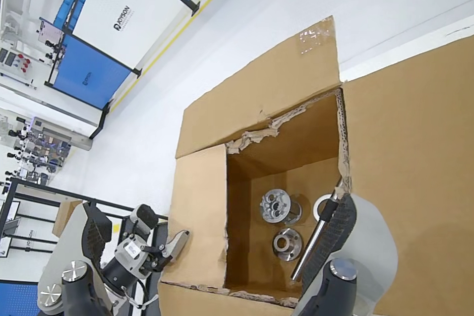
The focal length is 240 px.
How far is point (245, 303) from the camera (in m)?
0.28
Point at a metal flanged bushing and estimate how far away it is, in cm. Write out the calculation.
Pixel: (286, 243)
Edges: (277, 255), (298, 234)
Size in pixels = sqrt((298 - 277)^2 + (255 - 234)^2) = 30 px
Real size ≈ 5.4 cm
Depth = focal length * real size / size in pixels = 240 * 5.4 / 30 = 43.2 cm
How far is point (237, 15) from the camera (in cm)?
198.8
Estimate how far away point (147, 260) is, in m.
0.39
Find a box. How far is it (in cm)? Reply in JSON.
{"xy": [423, 137], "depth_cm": 18.2}
